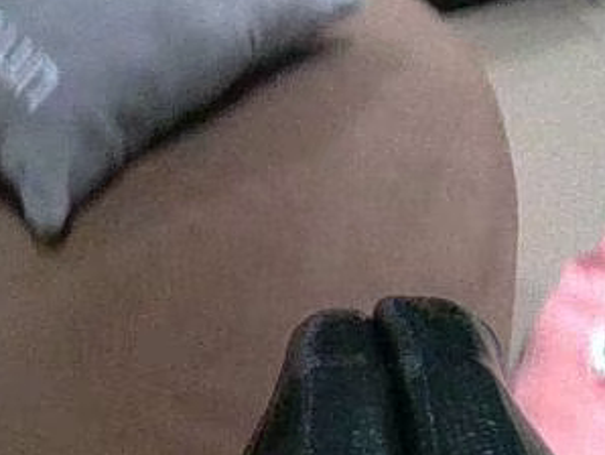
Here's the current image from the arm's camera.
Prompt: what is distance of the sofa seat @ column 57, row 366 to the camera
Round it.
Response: ~41cm.

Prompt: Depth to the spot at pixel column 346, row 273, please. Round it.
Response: ~44cm.

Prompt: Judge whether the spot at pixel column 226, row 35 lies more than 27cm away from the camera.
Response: Yes.

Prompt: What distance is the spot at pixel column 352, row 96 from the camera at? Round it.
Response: ~56cm.

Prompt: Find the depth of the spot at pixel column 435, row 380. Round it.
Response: ~7cm.

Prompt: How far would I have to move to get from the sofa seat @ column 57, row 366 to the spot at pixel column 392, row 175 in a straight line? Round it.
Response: ~22cm.

